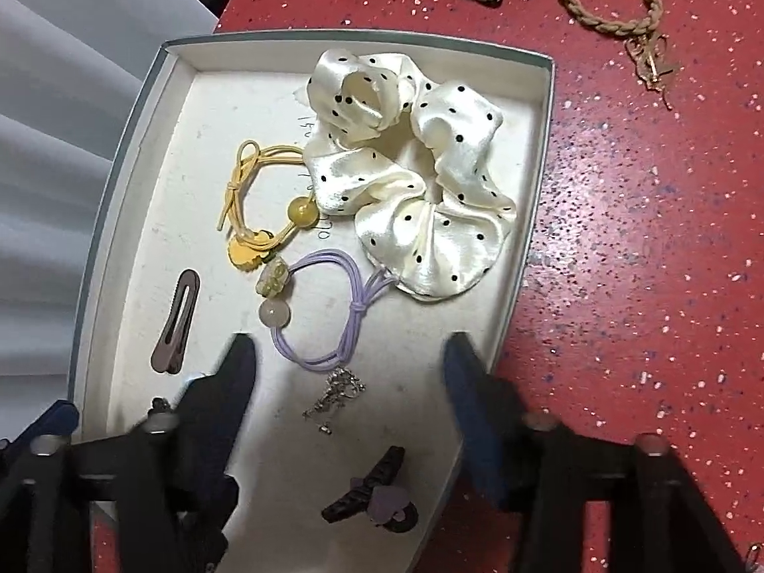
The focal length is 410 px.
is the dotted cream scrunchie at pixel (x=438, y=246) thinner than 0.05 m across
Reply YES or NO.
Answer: NO
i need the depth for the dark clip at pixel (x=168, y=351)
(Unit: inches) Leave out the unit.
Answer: 7.6
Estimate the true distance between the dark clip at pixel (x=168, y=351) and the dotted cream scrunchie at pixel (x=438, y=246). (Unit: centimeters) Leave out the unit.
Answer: 14.5
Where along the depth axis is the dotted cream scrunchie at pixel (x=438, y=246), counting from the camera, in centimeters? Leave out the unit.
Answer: 14.7
